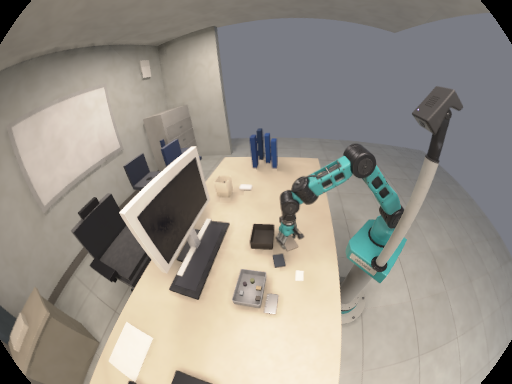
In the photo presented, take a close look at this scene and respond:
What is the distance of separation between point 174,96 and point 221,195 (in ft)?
11.455

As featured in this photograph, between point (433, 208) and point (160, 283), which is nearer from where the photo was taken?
point (160, 283)

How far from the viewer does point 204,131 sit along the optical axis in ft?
12.845

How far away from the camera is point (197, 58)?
114.17 inches

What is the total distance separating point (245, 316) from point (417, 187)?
84.5 cm

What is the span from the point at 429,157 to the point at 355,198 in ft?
7.678

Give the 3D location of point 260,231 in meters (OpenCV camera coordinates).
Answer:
(0.028, 0.247, 1.093)

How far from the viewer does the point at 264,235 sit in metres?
1.063

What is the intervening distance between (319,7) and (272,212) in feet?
10.939

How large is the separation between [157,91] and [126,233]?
11.141 ft

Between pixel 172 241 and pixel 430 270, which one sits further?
pixel 430 270

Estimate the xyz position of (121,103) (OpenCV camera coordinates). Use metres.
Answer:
(-2.478, -1.630, 2.332)

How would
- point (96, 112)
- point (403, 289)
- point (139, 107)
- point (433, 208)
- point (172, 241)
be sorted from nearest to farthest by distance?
point (172, 241) < point (403, 289) < point (96, 112) < point (433, 208) < point (139, 107)

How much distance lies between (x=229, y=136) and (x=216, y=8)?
278.8 centimetres

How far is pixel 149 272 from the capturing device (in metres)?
0.860

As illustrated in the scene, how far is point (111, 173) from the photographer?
7.819 feet

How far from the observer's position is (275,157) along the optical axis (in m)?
1.691

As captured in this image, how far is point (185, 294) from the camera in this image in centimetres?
74.2

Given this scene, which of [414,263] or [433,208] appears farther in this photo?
[433,208]

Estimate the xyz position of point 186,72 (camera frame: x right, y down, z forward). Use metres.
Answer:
(-1.538, -2.644, 3.113)

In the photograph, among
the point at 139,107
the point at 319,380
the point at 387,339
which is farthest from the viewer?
the point at 139,107

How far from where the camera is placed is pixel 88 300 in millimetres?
1192

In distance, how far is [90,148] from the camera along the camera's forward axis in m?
1.853
